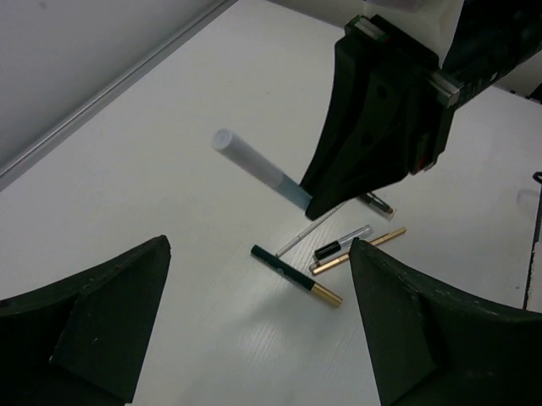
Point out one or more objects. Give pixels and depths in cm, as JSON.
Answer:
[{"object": "grey mascara stick", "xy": [255, 165], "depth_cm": 18.9}, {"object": "tan stick", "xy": [334, 262], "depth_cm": 43.9}]

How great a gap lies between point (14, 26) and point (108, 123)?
0.167 meters

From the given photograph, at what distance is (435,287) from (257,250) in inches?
14.12

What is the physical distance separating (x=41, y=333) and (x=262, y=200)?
0.422 metres

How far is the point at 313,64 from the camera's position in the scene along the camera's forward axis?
0.660m

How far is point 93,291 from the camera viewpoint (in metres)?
0.088

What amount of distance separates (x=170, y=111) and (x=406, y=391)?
567 millimetres

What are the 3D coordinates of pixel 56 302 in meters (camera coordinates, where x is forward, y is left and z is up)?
(0.077, 0.051, -0.023)

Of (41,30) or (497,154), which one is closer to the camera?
(41,30)

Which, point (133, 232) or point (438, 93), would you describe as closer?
point (438, 93)

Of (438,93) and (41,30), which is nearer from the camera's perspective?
(438,93)

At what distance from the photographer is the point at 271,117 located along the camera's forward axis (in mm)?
575

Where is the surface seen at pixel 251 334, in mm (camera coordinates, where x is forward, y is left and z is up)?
(391, 26, -155)

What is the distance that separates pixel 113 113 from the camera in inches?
22.00

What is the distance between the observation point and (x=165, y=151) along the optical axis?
523 millimetres

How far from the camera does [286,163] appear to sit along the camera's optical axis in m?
0.525

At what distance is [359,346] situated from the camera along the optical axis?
391mm

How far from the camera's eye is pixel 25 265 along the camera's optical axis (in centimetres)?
41.6
